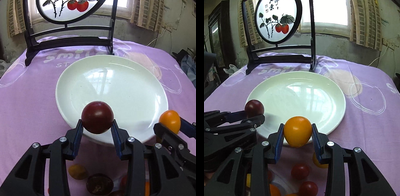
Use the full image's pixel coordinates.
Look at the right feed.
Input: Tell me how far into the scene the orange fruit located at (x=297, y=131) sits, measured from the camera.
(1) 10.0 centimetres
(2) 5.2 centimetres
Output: (1)
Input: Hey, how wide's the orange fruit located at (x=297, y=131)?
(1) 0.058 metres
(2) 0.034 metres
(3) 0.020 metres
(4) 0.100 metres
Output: (2)
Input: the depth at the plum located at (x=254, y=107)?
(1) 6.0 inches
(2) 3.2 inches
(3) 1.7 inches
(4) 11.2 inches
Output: (1)
